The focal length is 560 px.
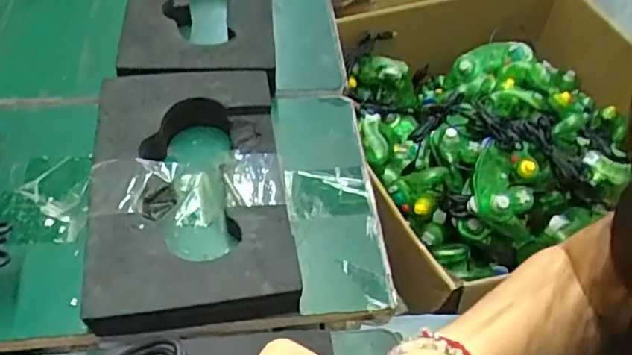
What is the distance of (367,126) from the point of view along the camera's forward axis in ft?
2.741

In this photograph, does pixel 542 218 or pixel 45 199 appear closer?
pixel 45 199

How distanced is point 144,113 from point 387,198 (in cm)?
44.0

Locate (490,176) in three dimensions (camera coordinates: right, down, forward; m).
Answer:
(0.230, -0.001, 0.731)

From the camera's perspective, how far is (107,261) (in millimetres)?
327

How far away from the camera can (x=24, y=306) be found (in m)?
0.350

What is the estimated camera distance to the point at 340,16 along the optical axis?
0.937 meters

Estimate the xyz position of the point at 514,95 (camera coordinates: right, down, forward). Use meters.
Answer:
(0.275, -0.114, 0.768)

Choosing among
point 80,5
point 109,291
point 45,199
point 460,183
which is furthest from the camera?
point 460,183

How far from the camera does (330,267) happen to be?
368 mm

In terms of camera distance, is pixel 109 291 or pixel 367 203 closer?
pixel 109 291

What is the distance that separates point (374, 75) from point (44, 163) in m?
0.692

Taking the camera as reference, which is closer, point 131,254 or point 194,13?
point 131,254

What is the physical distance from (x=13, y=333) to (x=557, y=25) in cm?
98.4

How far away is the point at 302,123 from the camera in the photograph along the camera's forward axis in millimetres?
443

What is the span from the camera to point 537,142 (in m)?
0.743

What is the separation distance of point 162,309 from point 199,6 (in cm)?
32.8

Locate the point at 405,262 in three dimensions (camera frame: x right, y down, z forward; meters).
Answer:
(0.130, 0.124, 0.804)

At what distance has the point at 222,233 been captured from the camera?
0.379 metres

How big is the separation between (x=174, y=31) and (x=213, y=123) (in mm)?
98

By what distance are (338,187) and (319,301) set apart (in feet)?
0.308

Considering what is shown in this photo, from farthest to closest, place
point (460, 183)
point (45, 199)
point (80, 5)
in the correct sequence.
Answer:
1. point (460, 183)
2. point (80, 5)
3. point (45, 199)

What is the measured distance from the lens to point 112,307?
309 millimetres
